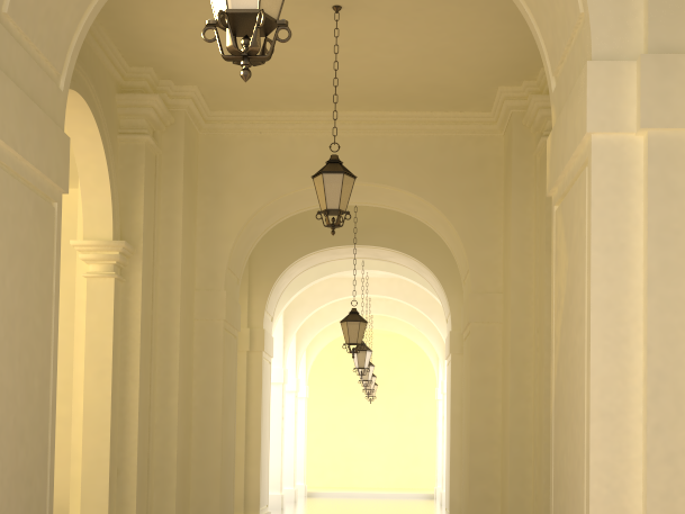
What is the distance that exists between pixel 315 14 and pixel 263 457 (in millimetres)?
9891

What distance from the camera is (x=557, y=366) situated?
678 centimetres

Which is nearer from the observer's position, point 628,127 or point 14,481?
point 628,127

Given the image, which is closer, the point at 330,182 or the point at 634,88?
the point at 634,88

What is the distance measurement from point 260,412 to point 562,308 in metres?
12.6

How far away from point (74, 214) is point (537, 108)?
401 inches

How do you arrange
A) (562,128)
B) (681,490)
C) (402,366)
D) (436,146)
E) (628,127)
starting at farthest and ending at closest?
(402,366)
(436,146)
(562,128)
(628,127)
(681,490)

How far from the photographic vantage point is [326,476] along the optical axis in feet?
131

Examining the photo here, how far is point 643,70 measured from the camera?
19.2ft

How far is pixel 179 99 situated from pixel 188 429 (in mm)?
4549

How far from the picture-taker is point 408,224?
19182 millimetres

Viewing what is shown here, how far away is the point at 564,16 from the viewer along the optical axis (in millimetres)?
6668

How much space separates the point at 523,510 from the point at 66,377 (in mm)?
9950

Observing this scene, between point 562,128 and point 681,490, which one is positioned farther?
point 562,128

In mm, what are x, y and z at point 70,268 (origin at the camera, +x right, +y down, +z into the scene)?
(-5270, 236, 19324)

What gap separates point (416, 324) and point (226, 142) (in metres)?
17.7

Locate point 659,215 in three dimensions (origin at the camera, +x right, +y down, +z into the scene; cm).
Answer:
(181, -23, 571)

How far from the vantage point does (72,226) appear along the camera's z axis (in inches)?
767

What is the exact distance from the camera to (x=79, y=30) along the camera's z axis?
24.9ft

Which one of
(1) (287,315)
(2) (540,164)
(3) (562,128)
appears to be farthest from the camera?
(1) (287,315)

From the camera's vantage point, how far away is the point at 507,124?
14289 mm

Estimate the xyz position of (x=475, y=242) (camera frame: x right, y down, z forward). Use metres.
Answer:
(1.93, -0.20, 14.47)

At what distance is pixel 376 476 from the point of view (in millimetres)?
39877
